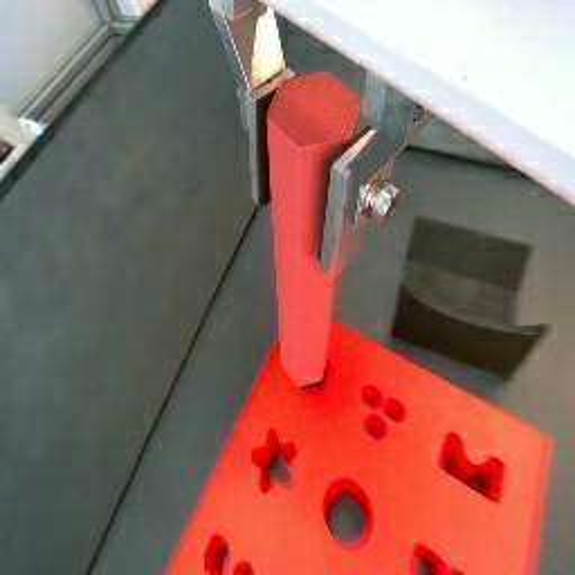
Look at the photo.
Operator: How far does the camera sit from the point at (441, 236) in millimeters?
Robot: It's roughly 395 mm from the lens.
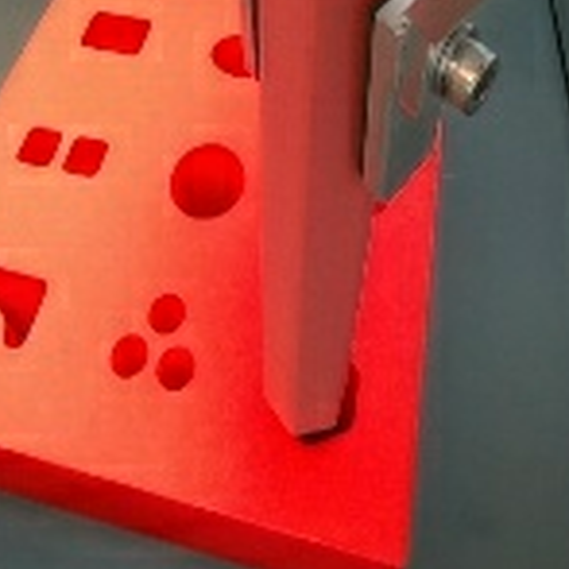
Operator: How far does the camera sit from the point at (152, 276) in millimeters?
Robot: It's roughly 267 mm from the lens.
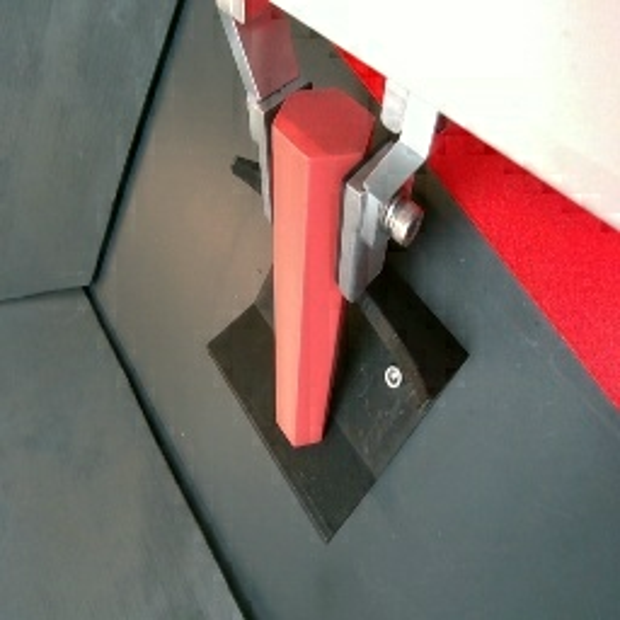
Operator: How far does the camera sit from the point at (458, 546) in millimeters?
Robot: It's roughly 206 mm from the lens.
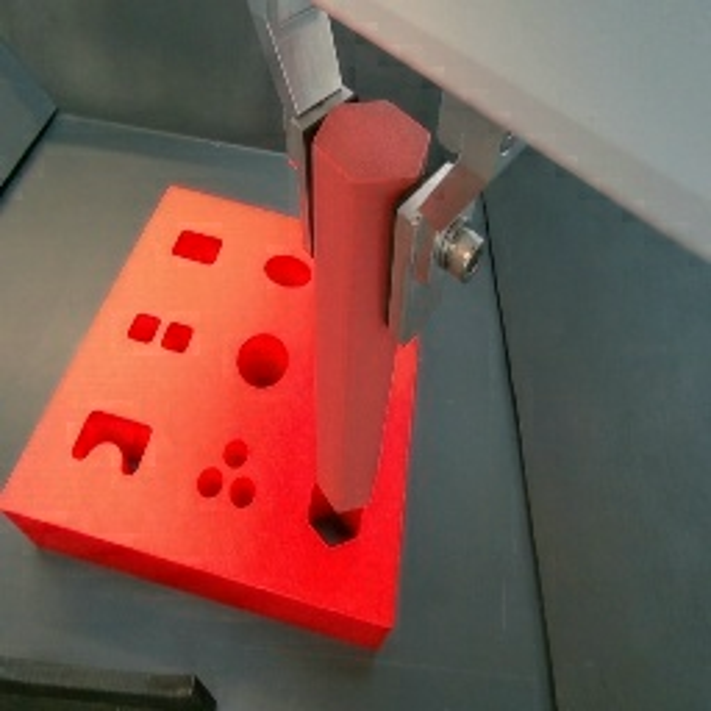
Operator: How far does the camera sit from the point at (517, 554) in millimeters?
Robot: It's roughly 315 mm from the lens.
